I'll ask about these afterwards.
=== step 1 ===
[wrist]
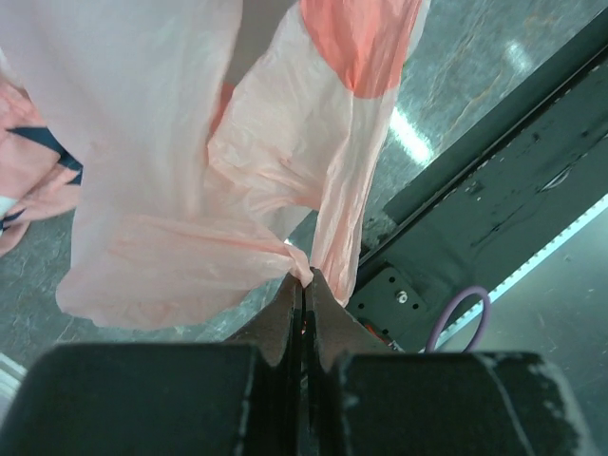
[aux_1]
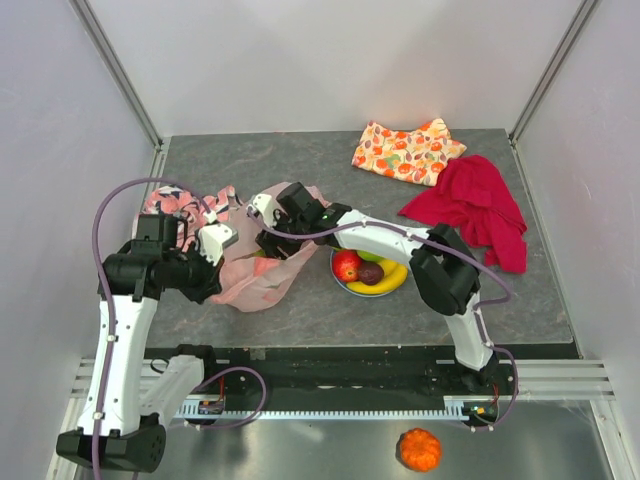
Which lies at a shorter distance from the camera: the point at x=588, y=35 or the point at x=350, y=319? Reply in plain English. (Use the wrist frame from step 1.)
For the point at x=588, y=35 versus the point at x=350, y=319, closer to the camera is the point at x=350, y=319.
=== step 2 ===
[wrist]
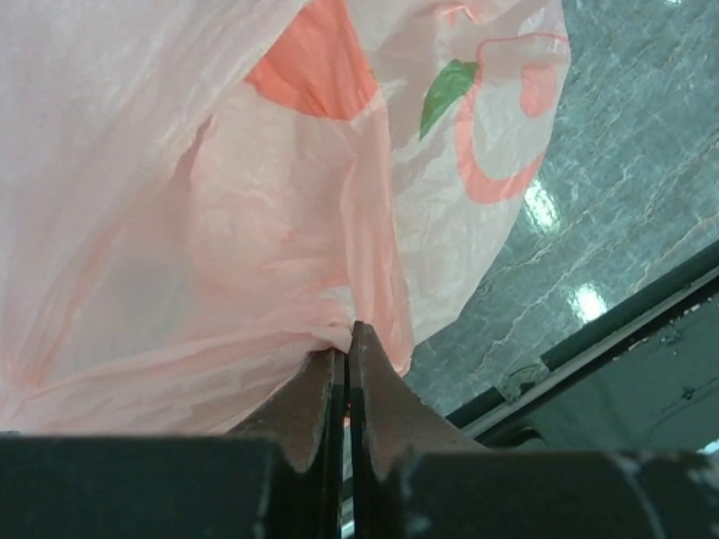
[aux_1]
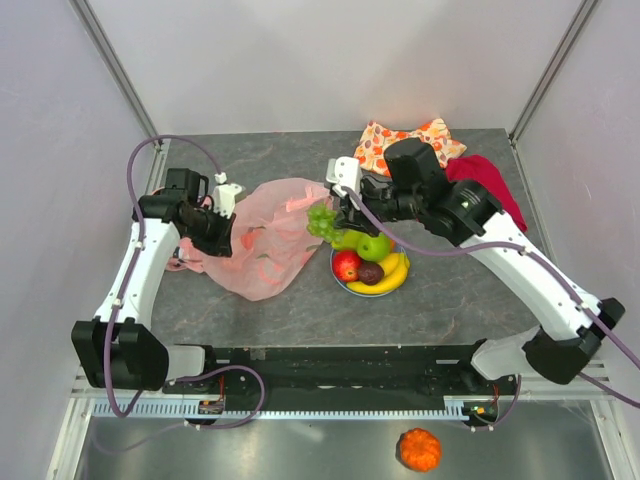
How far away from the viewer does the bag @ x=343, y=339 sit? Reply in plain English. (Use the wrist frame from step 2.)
The z-distance from the camera to the bag @ x=343, y=339 is 5.2in.
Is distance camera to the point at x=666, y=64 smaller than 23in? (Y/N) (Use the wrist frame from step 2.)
Y
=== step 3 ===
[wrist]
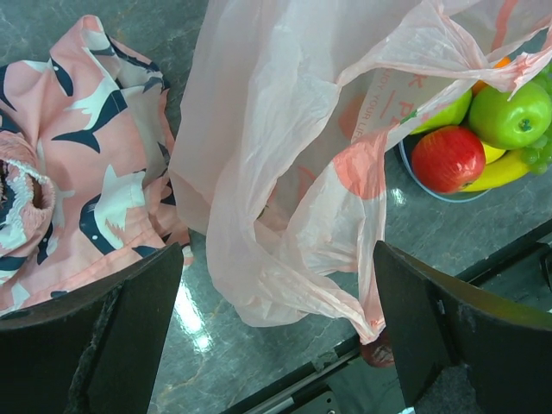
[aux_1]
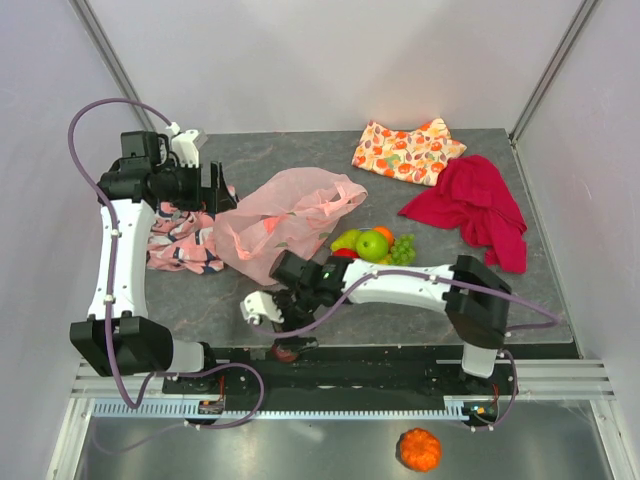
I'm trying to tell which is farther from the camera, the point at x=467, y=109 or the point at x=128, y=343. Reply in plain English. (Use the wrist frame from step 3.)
Of the point at x=467, y=109 and the point at x=128, y=343, the one with the larger depth is the point at x=467, y=109.
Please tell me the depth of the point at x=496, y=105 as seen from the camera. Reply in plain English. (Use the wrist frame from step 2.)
The point at x=496, y=105 appears at a camera distance of 8.5in.
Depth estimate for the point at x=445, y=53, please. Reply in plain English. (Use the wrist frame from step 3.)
The distance between the lens and the point at x=445, y=53 is 10.3in.
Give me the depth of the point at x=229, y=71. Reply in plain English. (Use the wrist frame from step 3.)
Measured from the camera, the point at x=229, y=71 is 10.2in away.
